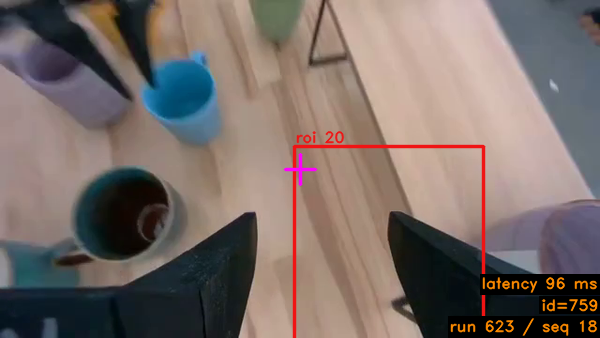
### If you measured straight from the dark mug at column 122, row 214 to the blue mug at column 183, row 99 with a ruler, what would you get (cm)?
around 17.2 centimetres

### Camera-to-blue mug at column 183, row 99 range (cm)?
around 42.4 centimetres

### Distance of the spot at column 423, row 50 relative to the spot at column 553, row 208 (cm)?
around 22.1 centimetres

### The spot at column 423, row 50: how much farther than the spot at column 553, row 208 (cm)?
around 14.5 centimetres

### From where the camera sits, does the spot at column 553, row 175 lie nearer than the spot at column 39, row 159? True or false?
true

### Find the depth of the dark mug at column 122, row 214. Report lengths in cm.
around 37.3 centimetres

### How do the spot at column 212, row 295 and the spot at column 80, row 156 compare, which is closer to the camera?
the spot at column 212, row 295

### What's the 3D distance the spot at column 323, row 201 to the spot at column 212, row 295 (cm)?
around 38.1 centimetres

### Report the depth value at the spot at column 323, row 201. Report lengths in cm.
around 44.1 centimetres

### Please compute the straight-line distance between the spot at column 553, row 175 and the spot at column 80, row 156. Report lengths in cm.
around 59.1 centimetres

